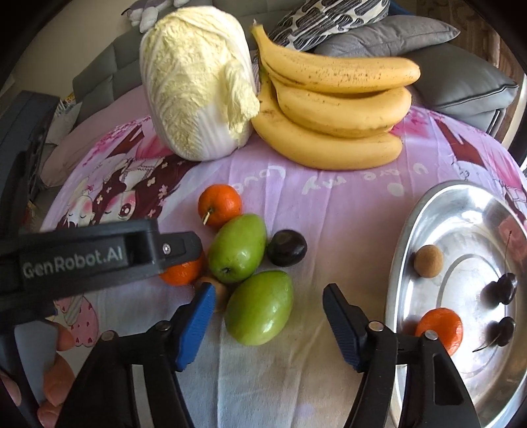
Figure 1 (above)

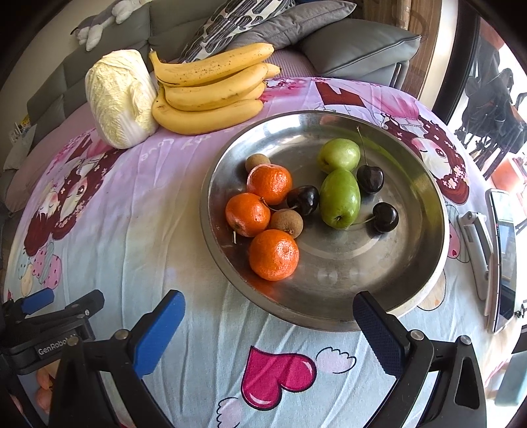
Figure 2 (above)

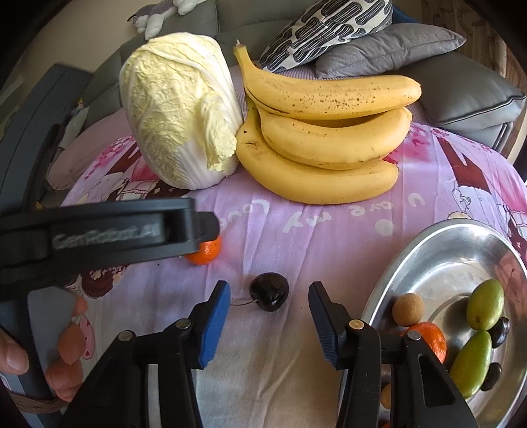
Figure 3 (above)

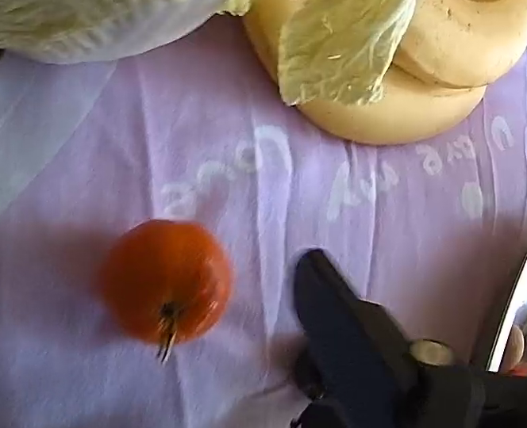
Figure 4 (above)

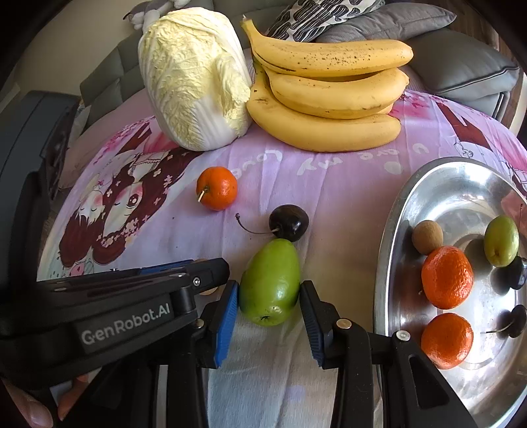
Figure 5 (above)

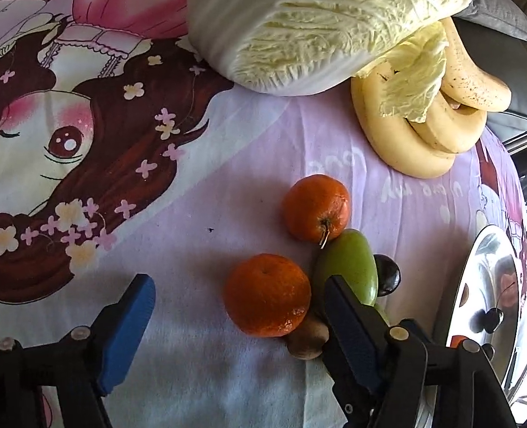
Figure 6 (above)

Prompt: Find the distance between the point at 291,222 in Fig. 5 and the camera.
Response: I'd estimate 13.7 centimetres.

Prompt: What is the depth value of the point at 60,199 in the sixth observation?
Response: Looks like 11.1 centimetres.

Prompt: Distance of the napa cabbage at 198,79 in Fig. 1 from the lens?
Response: Approximately 11.5 centimetres.

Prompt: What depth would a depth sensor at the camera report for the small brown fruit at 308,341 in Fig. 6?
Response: It's about 12.8 centimetres away.

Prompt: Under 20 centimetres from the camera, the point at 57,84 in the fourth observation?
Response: Yes.

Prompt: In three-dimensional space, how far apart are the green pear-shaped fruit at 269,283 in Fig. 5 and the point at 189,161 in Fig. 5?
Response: About 19.5 centimetres apart.

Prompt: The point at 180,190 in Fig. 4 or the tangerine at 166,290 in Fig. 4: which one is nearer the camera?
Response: It's the tangerine at 166,290 in Fig. 4.

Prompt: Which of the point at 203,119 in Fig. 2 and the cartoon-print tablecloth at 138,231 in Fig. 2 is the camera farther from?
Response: The point at 203,119 in Fig. 2, by depth.

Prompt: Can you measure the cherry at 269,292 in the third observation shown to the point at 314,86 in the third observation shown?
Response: ~16.4 centimetres

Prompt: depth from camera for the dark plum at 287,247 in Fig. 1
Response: 13.6 centimetres or so.

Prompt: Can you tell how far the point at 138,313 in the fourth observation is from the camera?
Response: Approximately 12.4 centimetres.

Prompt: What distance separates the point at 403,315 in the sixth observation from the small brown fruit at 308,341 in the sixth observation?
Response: It's about 9.8 centimetres.

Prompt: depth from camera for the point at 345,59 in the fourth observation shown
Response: I'd say 10.2 centimetres.

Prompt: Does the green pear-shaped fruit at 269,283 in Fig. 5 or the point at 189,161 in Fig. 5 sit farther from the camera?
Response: My answer is the point at 189,161 in Fig. 5.

